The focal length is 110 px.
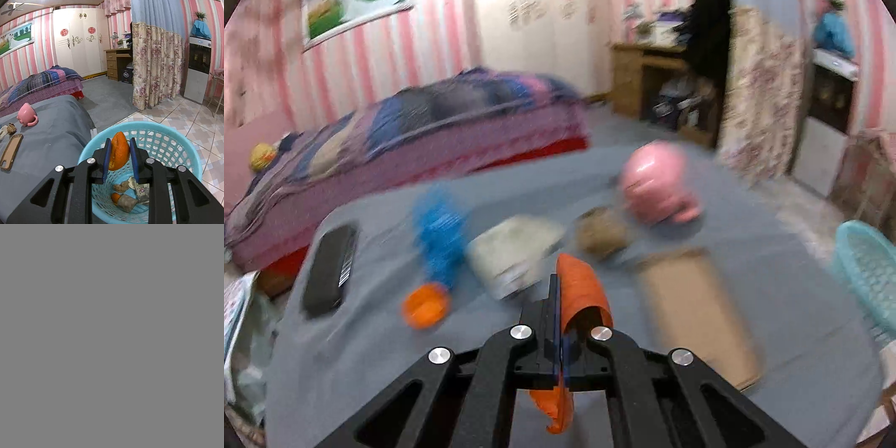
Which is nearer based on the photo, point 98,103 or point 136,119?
point 136,119

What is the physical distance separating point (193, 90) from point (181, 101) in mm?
272

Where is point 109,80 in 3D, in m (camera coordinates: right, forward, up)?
(-0.078, 2.450, 0.750)

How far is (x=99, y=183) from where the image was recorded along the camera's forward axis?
0.216 ft

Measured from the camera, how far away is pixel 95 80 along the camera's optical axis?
2.581 metres

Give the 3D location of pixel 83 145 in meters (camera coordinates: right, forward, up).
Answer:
(-0.083, 0.294, -0.097)

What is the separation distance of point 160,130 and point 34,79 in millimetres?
1473

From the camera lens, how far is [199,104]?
120.6cm

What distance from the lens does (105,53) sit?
2.738 meters

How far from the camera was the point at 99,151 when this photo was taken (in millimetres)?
96

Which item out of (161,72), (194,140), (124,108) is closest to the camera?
(194,140)

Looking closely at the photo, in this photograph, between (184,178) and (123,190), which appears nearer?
(184,178)

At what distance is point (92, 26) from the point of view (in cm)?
215.7

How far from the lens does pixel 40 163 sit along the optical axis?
0.618ft

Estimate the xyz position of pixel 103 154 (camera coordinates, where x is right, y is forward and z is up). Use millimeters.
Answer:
(-8, 90, -38)

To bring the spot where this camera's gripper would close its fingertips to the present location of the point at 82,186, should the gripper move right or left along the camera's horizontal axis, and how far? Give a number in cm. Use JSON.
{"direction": "left", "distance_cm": 2.9}

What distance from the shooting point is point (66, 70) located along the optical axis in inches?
47.74

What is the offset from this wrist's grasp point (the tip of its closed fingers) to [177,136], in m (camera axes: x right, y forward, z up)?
(0.145, 0.088, -0.022)

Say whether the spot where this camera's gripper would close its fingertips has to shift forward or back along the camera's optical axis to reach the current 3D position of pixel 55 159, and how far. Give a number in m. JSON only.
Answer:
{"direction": "forward", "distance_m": 0.072}

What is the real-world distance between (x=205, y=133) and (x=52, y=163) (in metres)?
1.222

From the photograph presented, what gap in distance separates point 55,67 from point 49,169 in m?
2.444

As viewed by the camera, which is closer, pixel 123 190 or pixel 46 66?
pixel 123 190

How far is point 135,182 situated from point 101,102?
4.200 ft

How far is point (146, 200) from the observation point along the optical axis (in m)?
0.237

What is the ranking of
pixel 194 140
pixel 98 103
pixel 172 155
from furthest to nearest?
pixel 98 103 > pixel 194 140 > pixel 172 155

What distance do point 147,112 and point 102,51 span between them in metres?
2.383

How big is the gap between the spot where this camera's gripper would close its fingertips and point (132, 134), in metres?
0.166
